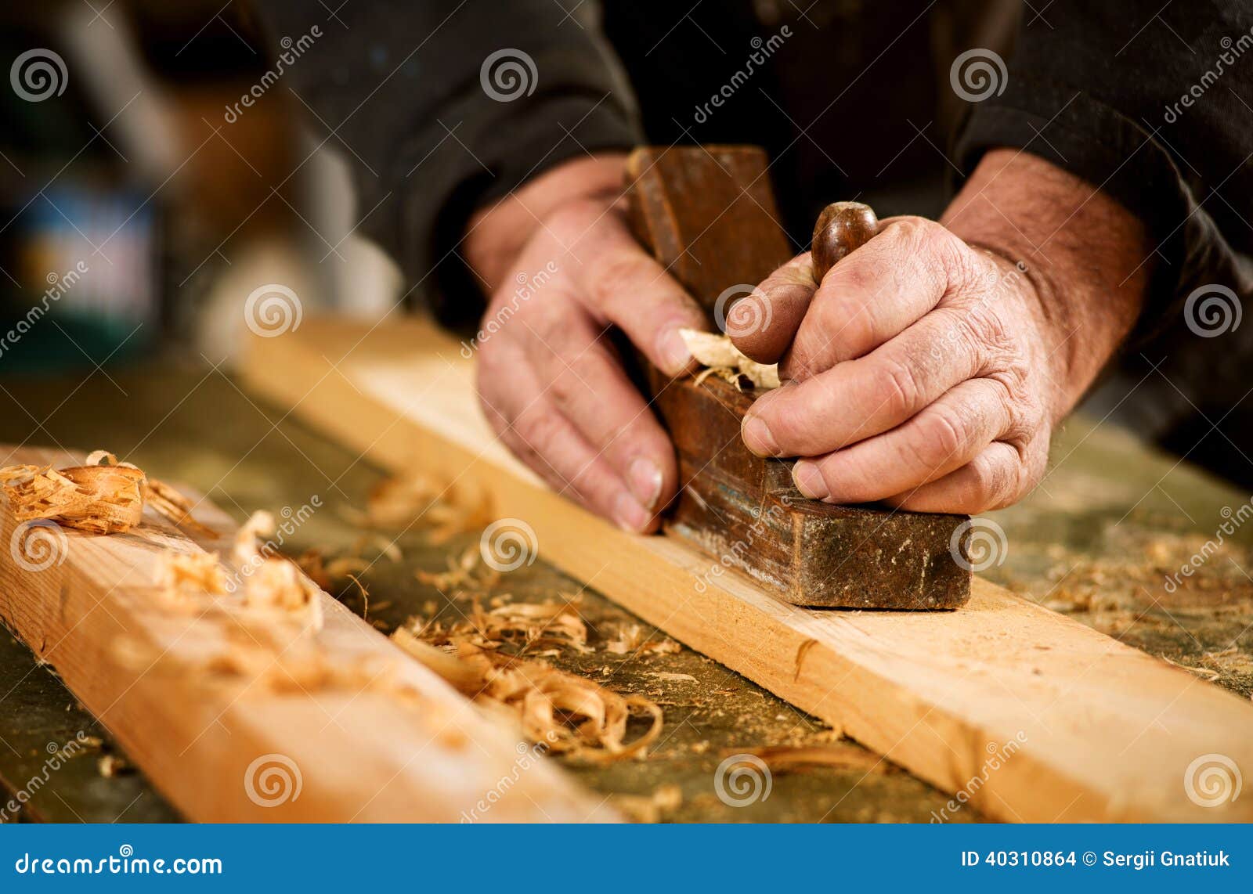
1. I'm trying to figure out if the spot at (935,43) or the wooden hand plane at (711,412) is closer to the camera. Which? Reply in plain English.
For the spot at (935,43) versus the wooden hand plane at (711,412), closer to the camera is the wooden hand plane at (711,412).
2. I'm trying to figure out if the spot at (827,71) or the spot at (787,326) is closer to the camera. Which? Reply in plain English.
For the spot at (827,71) versus the spot at (787,326), closer to the camera is the spot at (787,326).
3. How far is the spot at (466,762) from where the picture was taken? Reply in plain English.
The camera sees the spot at (466,762) at a depth of 48.8 cm.
